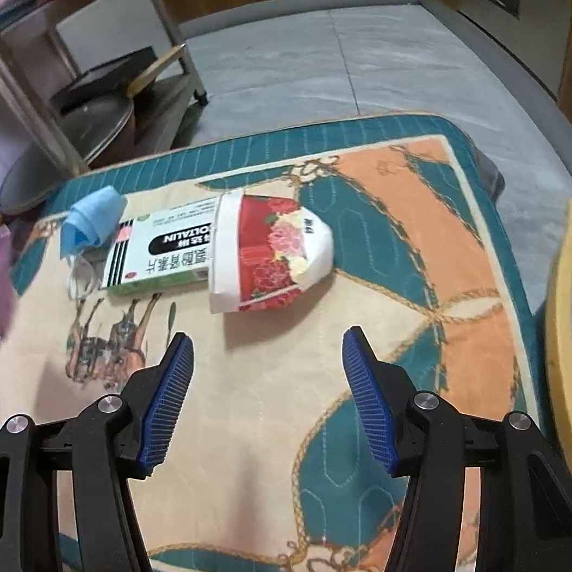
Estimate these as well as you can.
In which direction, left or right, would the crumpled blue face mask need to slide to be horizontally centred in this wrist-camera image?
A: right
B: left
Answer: A: right
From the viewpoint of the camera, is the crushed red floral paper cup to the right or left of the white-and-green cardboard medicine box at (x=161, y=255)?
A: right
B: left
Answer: A: right
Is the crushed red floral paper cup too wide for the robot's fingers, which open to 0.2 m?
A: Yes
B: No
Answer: B: No
